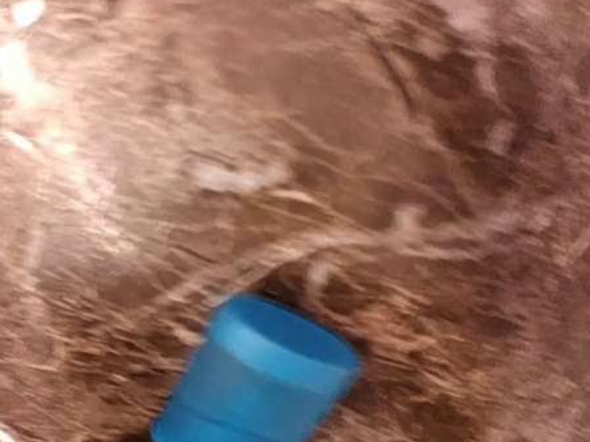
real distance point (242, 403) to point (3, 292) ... 0.055 m
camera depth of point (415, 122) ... 0.073 m
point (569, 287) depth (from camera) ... 0.083 m
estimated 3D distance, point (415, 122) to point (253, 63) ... 0.028 m
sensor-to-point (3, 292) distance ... 0.077 m
